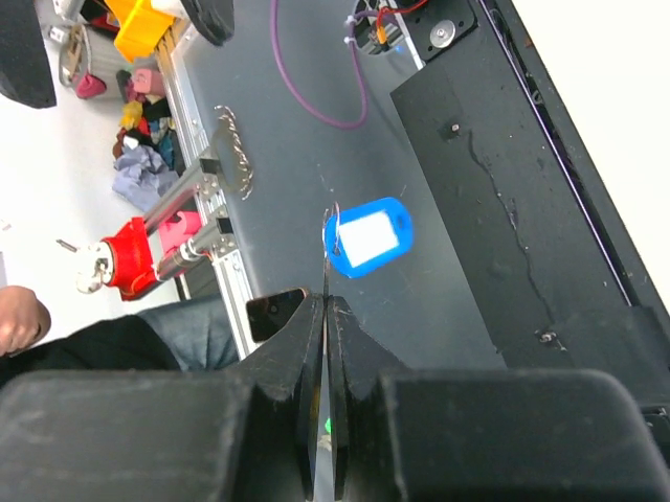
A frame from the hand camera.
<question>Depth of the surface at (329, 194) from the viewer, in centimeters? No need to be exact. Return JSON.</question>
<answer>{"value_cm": 58}</answer>
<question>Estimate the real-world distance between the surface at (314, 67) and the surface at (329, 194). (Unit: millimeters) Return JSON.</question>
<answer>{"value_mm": 186}</answer>
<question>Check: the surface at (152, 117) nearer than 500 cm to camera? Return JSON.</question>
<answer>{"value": true}</answer>
